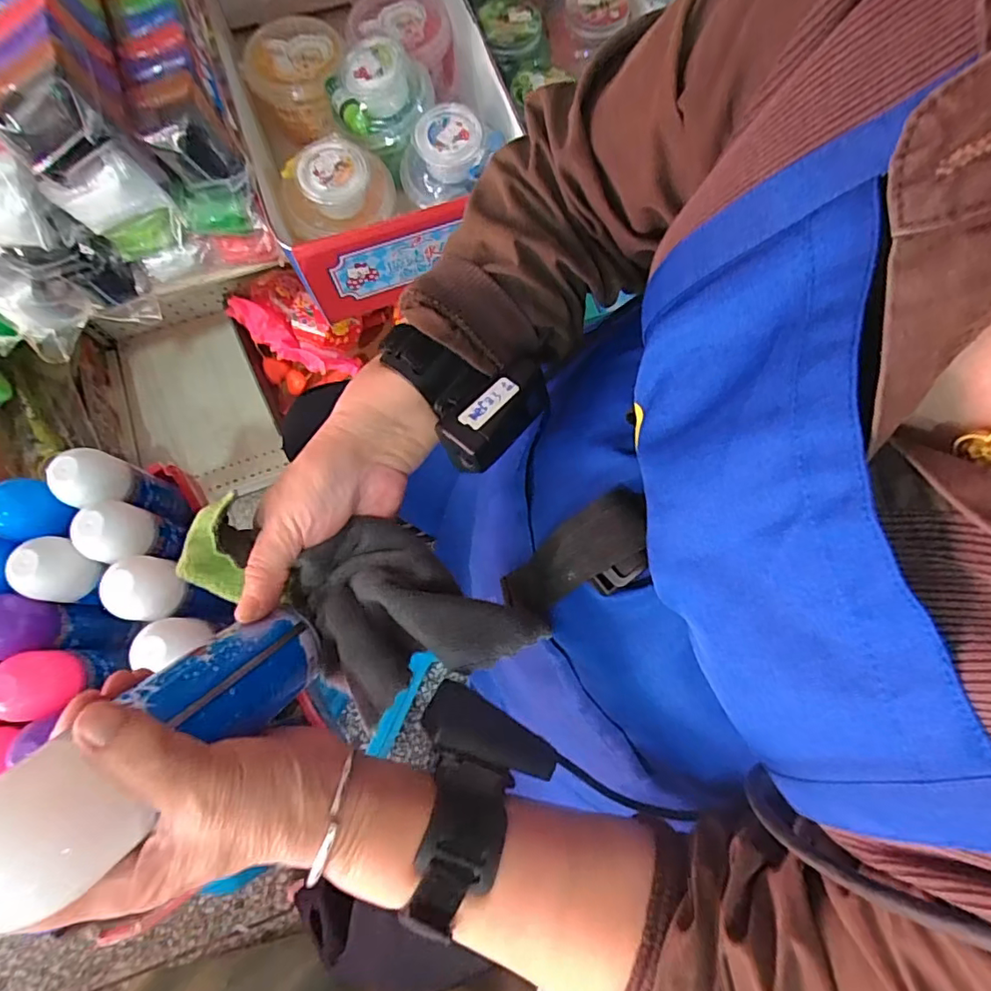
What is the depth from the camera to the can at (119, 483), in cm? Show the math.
Opposite edges: (45, 478), (188, 502)
Real span across the view ≈ 13.3 cm
Span in pixels = √((188 − 45)² + (502 − 478)²) = 145 px
Focal length ≈ 540 px
Distance = focal length × real span / span in pixels = 540 × 13.3 / 145 = 49.5 cm
